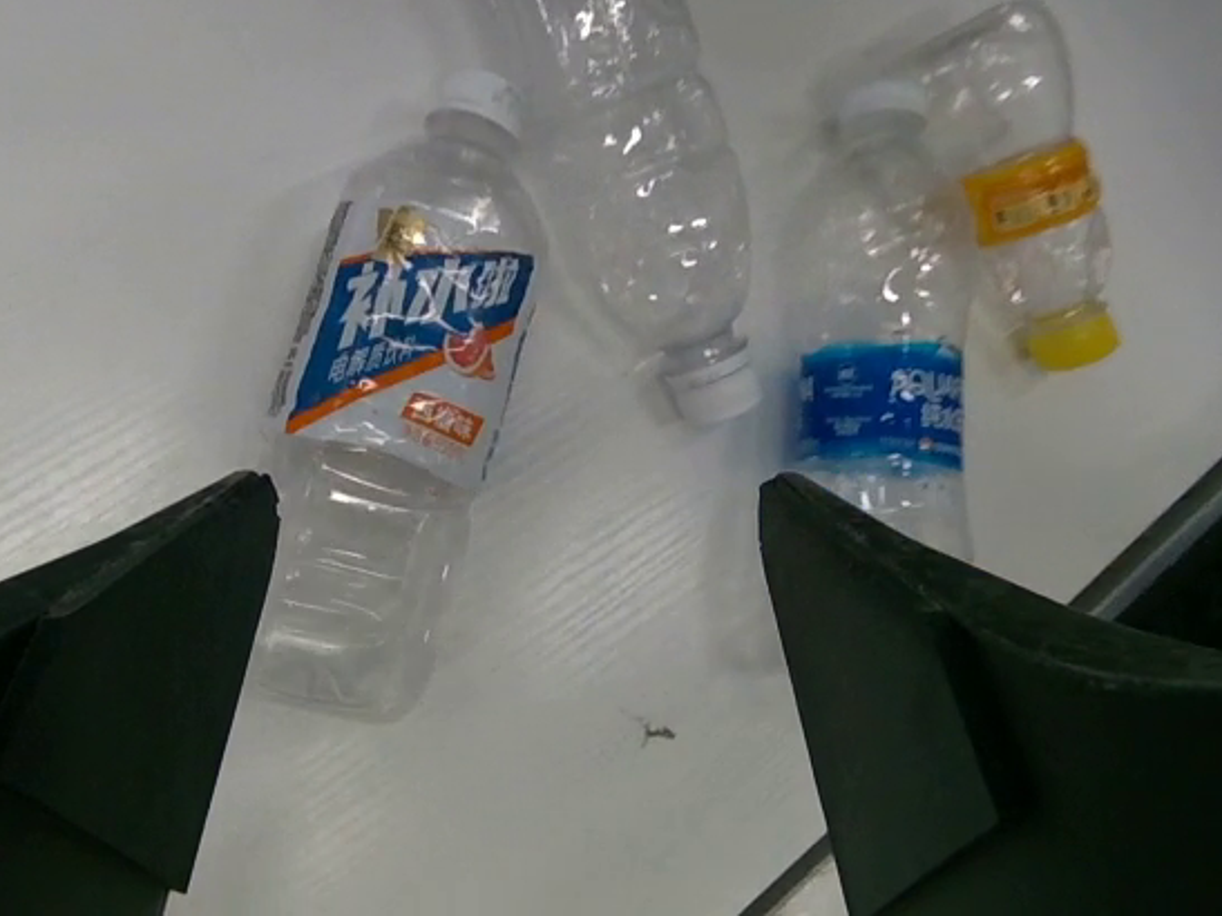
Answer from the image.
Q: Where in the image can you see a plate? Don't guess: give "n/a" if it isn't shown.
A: n/a
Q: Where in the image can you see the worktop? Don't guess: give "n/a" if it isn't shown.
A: (56, 112)
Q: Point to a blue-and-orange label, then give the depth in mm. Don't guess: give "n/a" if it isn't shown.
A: (398, 436), 234 mm
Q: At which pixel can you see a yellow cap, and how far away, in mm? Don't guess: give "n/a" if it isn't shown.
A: (1071, 338), 357 mm
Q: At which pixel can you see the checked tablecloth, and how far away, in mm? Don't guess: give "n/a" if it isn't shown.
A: n/a
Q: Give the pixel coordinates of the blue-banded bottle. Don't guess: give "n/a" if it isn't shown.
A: (881, 380)
